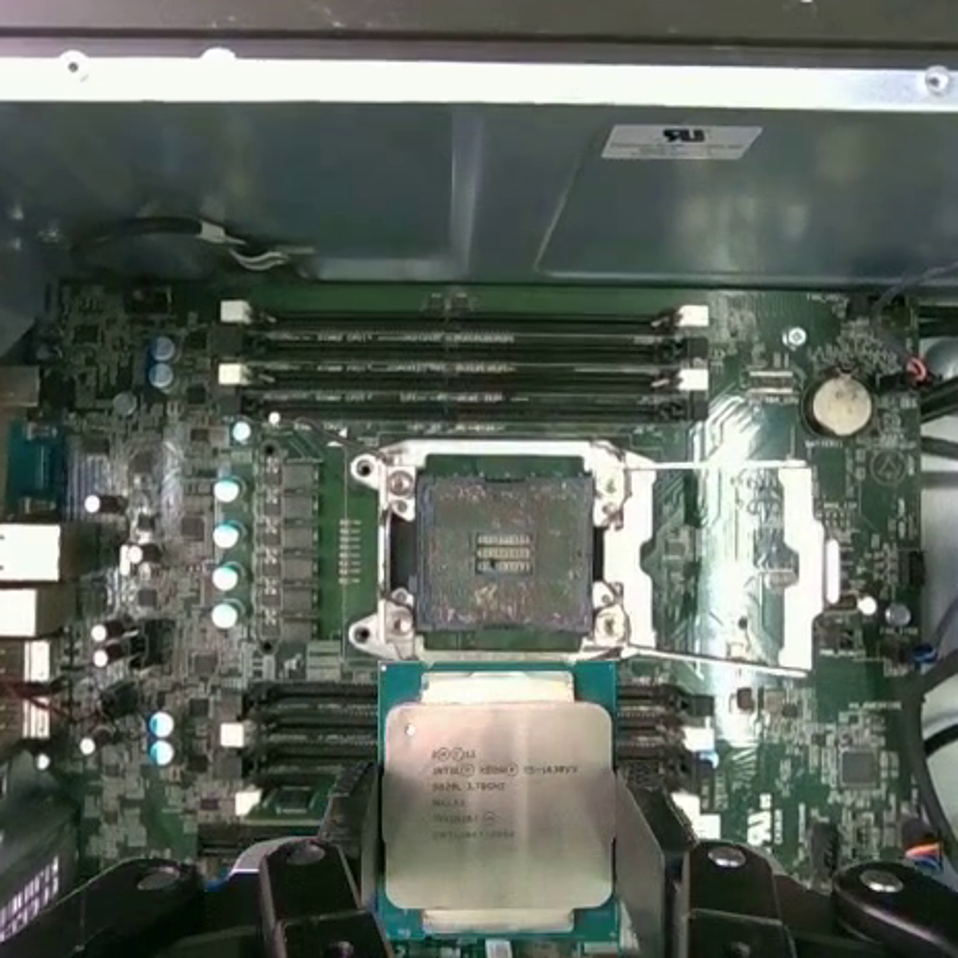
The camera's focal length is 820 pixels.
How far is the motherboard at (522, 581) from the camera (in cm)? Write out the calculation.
True span ≈ 28.3 cm
Edge pixels: (82, 578), (918, 584)
Span in the image = √((918 - 82)² + (584 - 578)²) = 836 px
Depth = focal length · true span / span in the image = 820 · 28.3 / 836 = 27.8 cm
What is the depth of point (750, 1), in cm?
12.8
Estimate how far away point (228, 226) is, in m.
0.231
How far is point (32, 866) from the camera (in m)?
0.244
